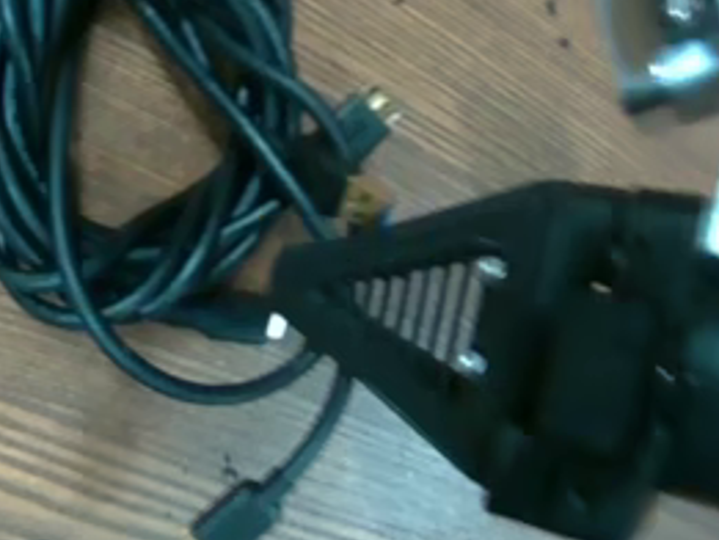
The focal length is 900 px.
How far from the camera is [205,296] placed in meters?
0.254

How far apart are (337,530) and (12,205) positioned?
150mm

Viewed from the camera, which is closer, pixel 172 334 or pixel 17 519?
pixel 17 519

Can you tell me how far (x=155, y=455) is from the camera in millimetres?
256

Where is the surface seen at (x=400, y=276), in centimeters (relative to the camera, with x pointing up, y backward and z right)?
(-0.2, -21.6, 0.9)

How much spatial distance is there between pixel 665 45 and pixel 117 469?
177 mm

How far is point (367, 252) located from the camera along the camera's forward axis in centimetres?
21.5

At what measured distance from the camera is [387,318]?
225mm

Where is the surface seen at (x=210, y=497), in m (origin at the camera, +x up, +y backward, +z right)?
(-0.069, -0.267, -0.046)

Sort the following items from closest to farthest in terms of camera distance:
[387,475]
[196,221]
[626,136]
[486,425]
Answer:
[486,425] → [196,221] → [387,475] → [626,136]

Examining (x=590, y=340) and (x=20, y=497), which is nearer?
(x=590, y=340)

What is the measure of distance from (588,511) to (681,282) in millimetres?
49

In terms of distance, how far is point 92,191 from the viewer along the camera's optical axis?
0.242 m

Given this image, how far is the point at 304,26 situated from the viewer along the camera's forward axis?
277mm

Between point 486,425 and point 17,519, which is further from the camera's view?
point 17,519

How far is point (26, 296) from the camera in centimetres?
22.5

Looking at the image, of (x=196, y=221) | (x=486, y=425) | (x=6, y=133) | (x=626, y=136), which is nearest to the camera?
(x=486, y=425)

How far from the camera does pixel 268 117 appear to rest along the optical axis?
0.826 feet

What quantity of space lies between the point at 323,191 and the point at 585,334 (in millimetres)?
98

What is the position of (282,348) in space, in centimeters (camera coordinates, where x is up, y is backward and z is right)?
(-2.5, -27.7, -2.4)

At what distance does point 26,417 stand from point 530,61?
21.0 cm

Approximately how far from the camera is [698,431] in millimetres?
177
